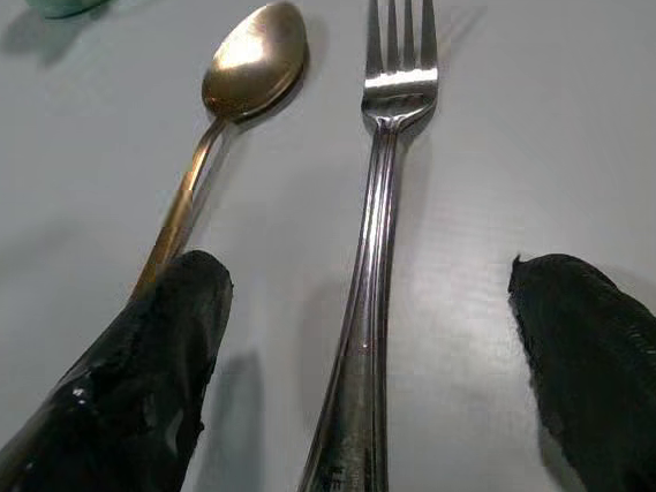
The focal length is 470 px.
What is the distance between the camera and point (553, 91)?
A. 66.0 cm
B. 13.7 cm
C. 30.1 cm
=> B. 13.7 cm
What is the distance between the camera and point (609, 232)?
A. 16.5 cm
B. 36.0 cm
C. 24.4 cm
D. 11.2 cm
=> D. 11.2 cm
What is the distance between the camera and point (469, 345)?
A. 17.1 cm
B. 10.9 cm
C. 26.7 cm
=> B. 10.9 cm
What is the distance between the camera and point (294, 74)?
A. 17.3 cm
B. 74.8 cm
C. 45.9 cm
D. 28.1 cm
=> A. 17.3 cm
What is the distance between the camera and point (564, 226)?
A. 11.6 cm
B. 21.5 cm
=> A. 11.6 cm
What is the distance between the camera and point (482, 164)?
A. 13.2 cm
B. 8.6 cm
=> A. 13.2 cm
